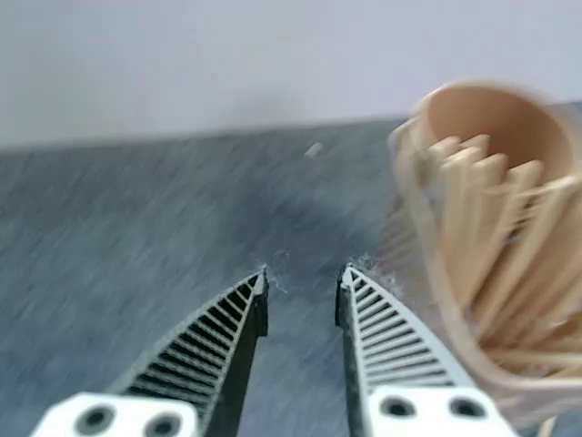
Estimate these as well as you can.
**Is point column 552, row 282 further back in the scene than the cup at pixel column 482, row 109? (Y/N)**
N

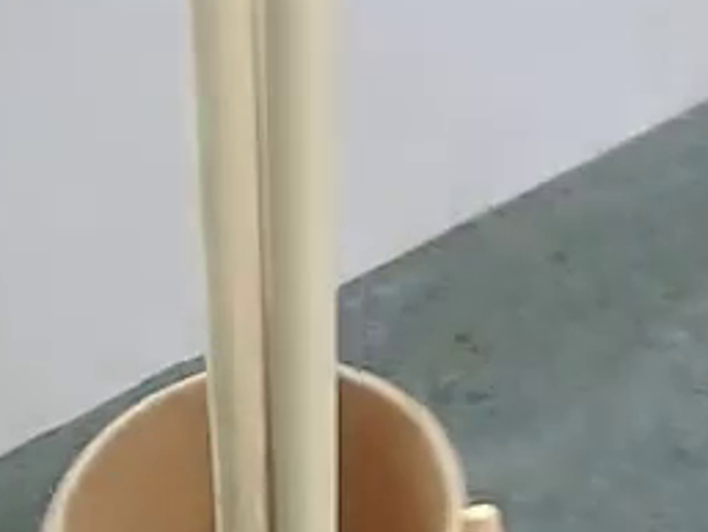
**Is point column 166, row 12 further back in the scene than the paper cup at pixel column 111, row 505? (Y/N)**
Y

